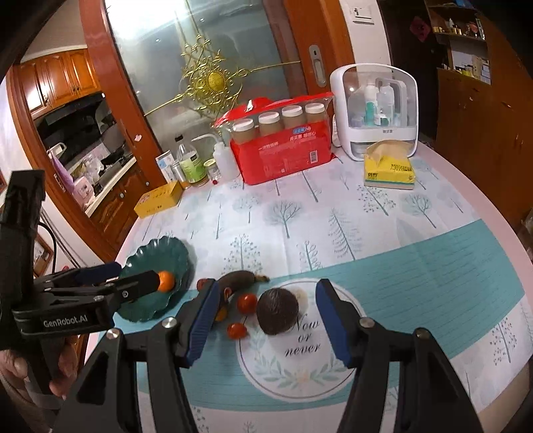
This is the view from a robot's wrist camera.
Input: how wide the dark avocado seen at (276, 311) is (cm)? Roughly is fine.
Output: 6 cm.
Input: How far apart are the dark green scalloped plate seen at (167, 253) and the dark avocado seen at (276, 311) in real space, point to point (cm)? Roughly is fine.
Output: 33 cm.
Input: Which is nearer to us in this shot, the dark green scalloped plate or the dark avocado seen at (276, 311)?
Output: The dark avocado.
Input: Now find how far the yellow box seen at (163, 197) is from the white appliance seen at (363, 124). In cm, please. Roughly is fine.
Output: 66 cm.
